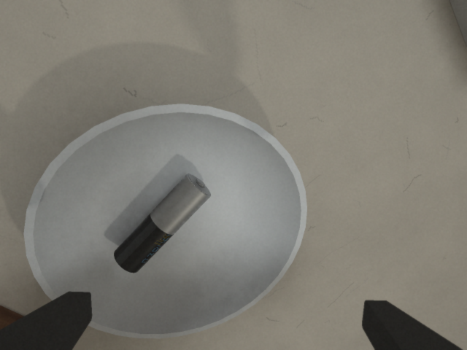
Report the battery at x=162, y=223's offset above or below the gripper's aim line in the gripper frame. Just 14 mm up.
Along the approach vector, what's the offset from the TCP to the bowl at x=201, y=253? Close to 65 mm.
Tell me how far into the scene the battery at x=162, y=223 sits, measured from the camera. That's 142 mm.
